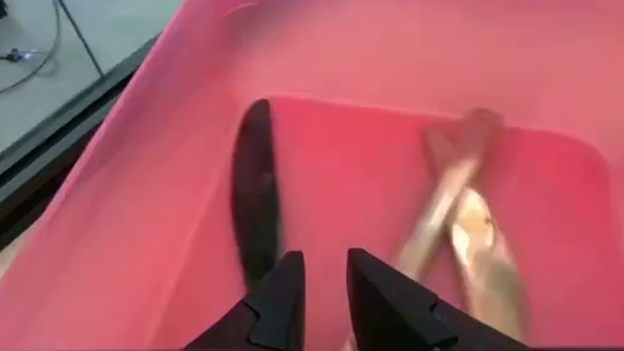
[INFO] the pink rectangular plastic bin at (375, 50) lateral side relative to the gripper: right
[INFO] fingertip plane to the pink rectangular plastic bin (m): 0.098
[INFO] the pink rectangular plastic bin height off gripper centerline, wrist view (m; positive means up): +0.055
